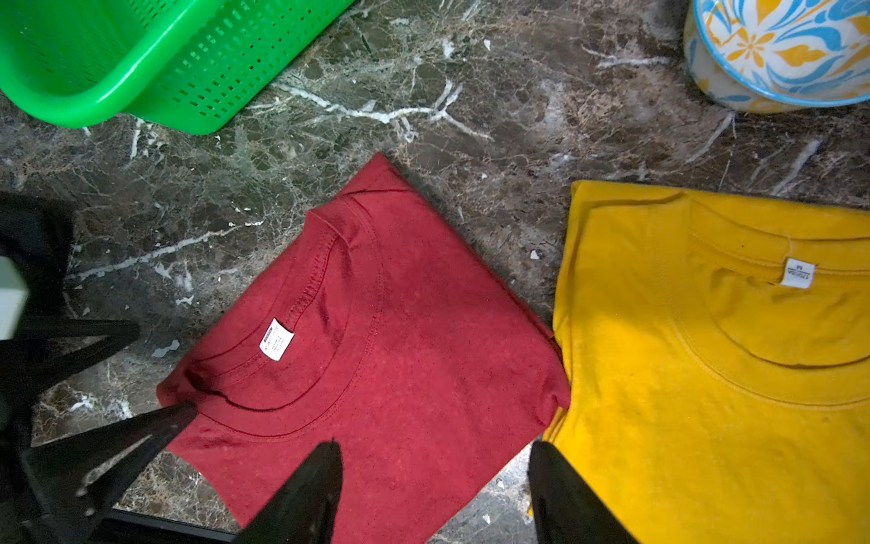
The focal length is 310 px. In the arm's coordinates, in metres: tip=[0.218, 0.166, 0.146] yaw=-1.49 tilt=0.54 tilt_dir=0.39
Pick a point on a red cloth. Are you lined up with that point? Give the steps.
Red cloth: at (418, 371)
Spot straight below the gripper: (464, 362)
Error right in the image ≈ -0.034 m
Error up in the image ≈ -0.006 m
Image right, in the arm's axes = (cos(yaw), sin(yaw)) = (cos(-1.49), sin(-1.49)) = (0.081, -0.997)
Image up, in the arm's axes = (-sin(yaw), cos(yaw)) = (0.997, 0.081)
Move = error right · image right + error up · image up = -0.034 · (0.081, -0.997) + (-0.006) · (0.997, 0.081) = (-0.009, 0.033) m
Target = tip + move = (0.218, 0.166) + (-0.009, 0.033) = (0.209, 0.199) m
Length of the move = √((-0.009)² + 0.033²) = 0.034 m
Lined up (within 0.02 m)? 0.034 ≥ 0.02, so no
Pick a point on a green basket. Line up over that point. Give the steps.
Green basket: at (167, 61)
Spot straight below the gripper: (464, 362)
Error right in the image ≈ -0.163 m
Error up in the image ≈ 0.170 m
Image right, in the arm's axes = (cos(yaw), sin(yaw)) = (cos(-1.49), sin(-1.49)) = (0.081, -0.997)
Image up, in the arm's axes = (-sin(yaw), cos(yaw)) = (0.997, 0.081)
Move = error right · image right + error up · image up = -0.163 · (0.081, -0.997) + 0.170 · (0.997, 0.081) = (0.156, 0.176) m
Target = tip + move = (0.218, 0.166) + (0.156, 0.176) = (0.374, 0.342) m
Length of the move = √(0.156² + 0.176²) = 0.235 m
Lined up before moving (within 0.02 m)? 0.235 ≥ 0.02, so no
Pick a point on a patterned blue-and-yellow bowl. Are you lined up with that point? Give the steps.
Patterned blue-and-yellow bowl: at (775, 55)
Spot straight below the gripper: (464, 362)
Error right in the image ≈ 0.202 m
Error up in the image ≈ 0.192 m
Image right, in the arm's axes = (cos(yaw), sin(yaw)) = (cos(-1.49), sin(-1.49)) = (0.081, -0.997)
Image up, in the arm's axes = (-sin(yaw), cos(yaw)) = (0.997, 0.081)
Move = error right · image right + error up · image up = 0.202 · (0.081, -0.997) + 0.192 · (0.997, 0.081) = (0.208, -0.186) m
Target = tip + move = (0.218, 0.166) + (0.208, -0.186) = (0.426, -0.020) m
Length of the move = √(0.208² + (-0.186)²) = 0.279 m
Lined up (within 0.02 m)? 0.279 ≥ 0.02, so no
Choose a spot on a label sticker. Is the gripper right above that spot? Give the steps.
Label sticker: at (276, 341)
Spot straight below the gripper: (464, 362)
Error right in the image ≈ -0.146 m
Error up in the image ≈ 0.011 m
Image right, in the arm's axes = (cos(yaw), sin(yaw)) = (cos(-1.49), sin(-1.49)) = (0.081, -0.997)
Image up, in the arm's axes = (-sin(yaw), cos(yaw)) = (0.997, 0.081)
Move = error right · image right + error up · image up = -0.146 · (0.081, -0.997) + 0.011 · (0.997, 0.081) = (-0.001, 0.146) m
Target = tip + move = (0.218, 0.166) + (-0.001, 0.146) = (0.217, 0.312) m
Length of the move = √((-0.001)² + 0.146²) = 0.146 m
Lined up (within 0.02 m)? 0.146 ≥ 0.02, so no
